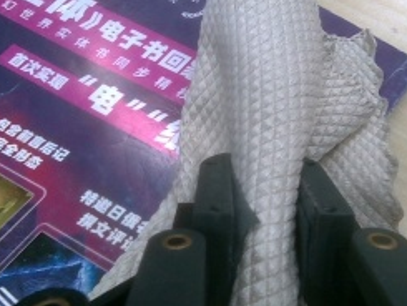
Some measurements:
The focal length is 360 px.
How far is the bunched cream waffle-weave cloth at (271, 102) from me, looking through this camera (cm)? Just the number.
8.3
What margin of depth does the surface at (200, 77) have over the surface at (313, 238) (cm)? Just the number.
3.2
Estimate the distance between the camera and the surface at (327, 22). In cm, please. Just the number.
14.0
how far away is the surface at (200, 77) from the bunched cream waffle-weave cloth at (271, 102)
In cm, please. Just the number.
2.6
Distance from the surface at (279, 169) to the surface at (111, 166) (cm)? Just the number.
6.5
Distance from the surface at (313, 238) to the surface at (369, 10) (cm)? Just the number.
12.6
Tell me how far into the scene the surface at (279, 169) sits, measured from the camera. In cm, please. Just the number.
7.8
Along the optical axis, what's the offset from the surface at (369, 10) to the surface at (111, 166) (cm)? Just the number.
-3.0
